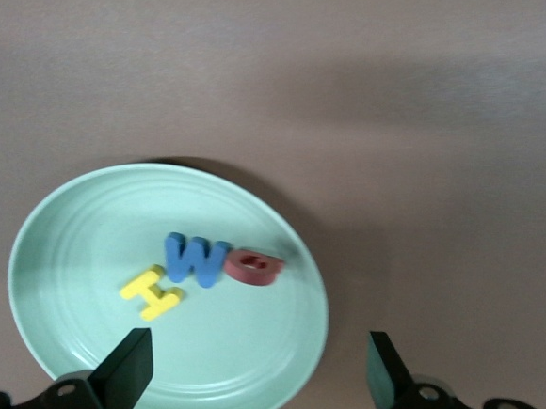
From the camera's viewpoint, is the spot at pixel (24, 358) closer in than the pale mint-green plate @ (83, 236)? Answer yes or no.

No

